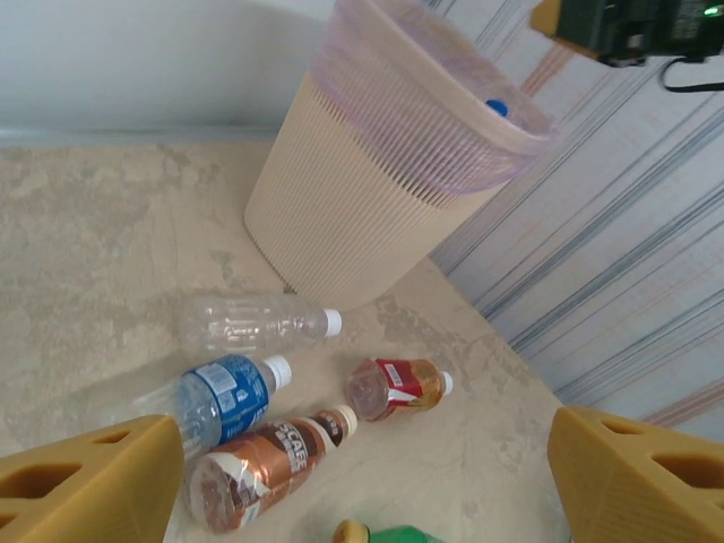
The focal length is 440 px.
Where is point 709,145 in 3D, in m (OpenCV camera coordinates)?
(0.477, -0.167, 0.590)

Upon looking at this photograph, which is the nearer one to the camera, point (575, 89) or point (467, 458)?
point (467, 458)

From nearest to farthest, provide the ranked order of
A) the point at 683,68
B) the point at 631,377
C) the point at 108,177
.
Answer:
the point at 108,177 < the point at 683,68 < the point at 631,377

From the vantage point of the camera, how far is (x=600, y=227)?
68.5 centimetres

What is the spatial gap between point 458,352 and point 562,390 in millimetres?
269

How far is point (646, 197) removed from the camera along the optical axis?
64.2cm

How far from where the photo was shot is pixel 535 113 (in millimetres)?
523

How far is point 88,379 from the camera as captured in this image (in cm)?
34.4

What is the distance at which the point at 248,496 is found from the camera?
29.5 centimetres

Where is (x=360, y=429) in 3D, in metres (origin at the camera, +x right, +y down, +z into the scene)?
(0.003, 0.167, 0.458)

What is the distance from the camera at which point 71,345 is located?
354 mm

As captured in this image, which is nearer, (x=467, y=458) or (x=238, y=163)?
(x=467, y=458)

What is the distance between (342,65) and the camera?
41.0 centimetres

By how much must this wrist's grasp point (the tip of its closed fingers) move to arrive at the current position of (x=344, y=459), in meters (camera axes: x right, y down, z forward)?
(-0.013, 0.150, 0.330)

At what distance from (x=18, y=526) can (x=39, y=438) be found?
1.032 ft

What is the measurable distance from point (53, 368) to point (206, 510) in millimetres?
161

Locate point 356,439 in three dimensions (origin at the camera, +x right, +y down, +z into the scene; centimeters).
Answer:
(-0.1, 17.3, 44.6)

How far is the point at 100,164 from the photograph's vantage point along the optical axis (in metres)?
0.497

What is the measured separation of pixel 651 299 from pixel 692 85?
30.4 centimetres

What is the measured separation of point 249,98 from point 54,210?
0.437m

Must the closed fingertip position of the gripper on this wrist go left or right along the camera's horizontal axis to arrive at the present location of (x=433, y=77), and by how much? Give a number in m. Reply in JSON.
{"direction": "right", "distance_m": 0.061}

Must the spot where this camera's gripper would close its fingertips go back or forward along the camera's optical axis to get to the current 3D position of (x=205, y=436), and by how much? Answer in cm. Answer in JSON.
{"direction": "forward", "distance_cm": 22.2}

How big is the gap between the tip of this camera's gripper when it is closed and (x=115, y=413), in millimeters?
319

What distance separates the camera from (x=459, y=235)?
0.816 metres

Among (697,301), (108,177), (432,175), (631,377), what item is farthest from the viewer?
(631,377)

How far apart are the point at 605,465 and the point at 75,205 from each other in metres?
0.505
